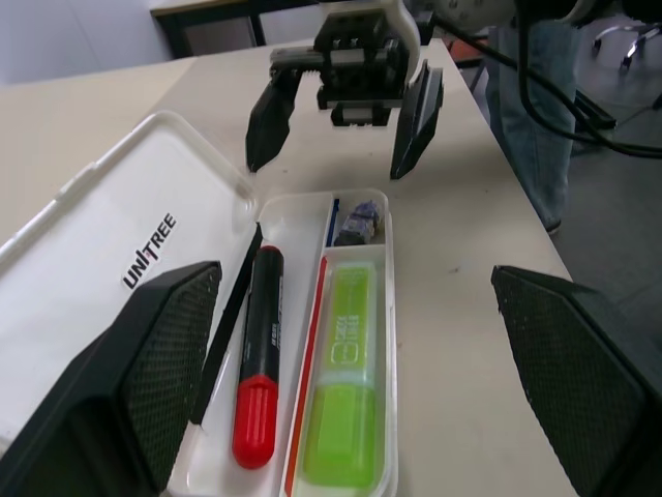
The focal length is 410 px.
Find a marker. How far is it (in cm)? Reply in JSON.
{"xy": [253, 437], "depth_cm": 16.5}
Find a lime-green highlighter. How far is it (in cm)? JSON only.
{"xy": [338, 456], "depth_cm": 15.9}
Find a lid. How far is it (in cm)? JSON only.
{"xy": [161, 206], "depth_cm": 21.5}
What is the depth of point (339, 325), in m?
0.209
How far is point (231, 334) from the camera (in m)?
0.216
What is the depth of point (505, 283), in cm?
9.7
